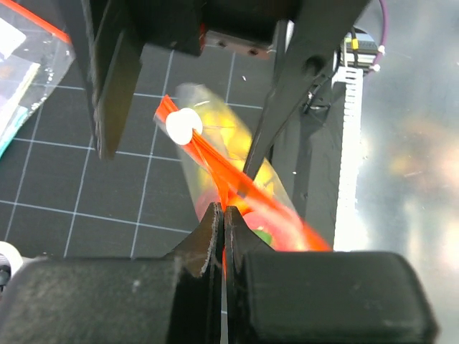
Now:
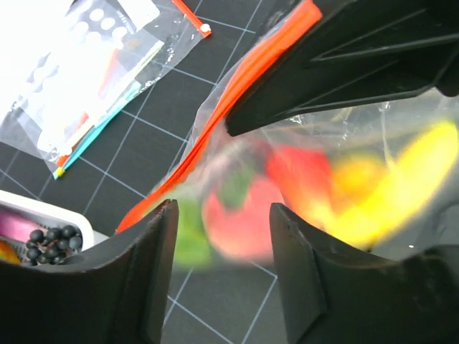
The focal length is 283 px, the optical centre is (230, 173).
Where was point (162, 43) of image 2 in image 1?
[37, 64]
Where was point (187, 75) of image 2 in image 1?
[73, 89]
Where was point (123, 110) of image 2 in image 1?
[16, 138]
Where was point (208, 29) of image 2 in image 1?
hidden
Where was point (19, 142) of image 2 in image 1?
out of view
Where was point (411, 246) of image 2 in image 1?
[294, 173]
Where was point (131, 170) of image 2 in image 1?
[43, 192]
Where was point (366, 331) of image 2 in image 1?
on the gripper
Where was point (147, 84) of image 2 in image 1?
[34, 107]
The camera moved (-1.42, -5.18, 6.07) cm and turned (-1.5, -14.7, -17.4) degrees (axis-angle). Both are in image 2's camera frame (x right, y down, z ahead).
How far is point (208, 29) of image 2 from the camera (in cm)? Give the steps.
Match in image 1: hidden, so can't triangulate
Depth ~ 47.0 cm
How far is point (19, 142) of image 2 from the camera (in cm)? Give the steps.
Match in image 1: out of view, so can't triangulate
Depth ~ 53.7 cm
